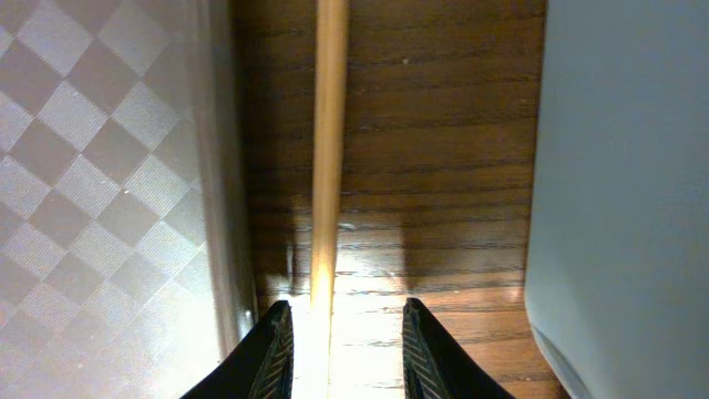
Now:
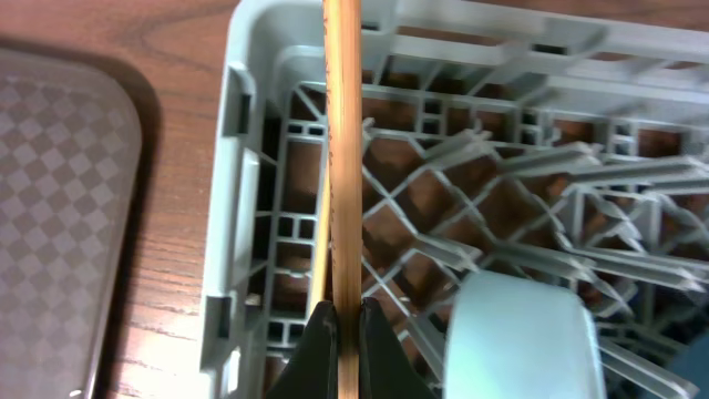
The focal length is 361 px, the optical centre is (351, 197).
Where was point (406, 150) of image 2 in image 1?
out of view
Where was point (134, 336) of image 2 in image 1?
[307, 395]
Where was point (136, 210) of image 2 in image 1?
[243, 141]
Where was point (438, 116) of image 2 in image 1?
out of view
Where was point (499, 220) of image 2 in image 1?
out of view
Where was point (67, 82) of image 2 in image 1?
out of view
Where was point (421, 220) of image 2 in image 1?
out of view
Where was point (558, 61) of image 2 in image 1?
out of view
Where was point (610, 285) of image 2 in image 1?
out of view
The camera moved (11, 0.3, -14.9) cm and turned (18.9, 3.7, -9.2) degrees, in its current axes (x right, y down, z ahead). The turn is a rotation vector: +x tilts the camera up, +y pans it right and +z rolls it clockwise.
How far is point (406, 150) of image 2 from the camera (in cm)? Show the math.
Same point in image 1: out of view, so can't triangulate
Depth ≈ 24.6 cm
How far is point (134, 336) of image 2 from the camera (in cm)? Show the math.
Same point in image 1: (307, 395)
Lens distortion: small
With the camera's turn undone = (307, 395) rotated by (-18.9, -3.7, 9.2) degrees = (213, 581)
Parallax in y = 581 − 336 = 245 px
Pixels from centre = 581 − 197 = 384 px
Depth = (focal length × move down − pixels from centre × move ahead) / parallax = (361 × 0.3 − 384 × (-14.9)) / 245 = (108.3 − (-5721.6)) / 245 = 5829.9 / 245 = 23.8 cm
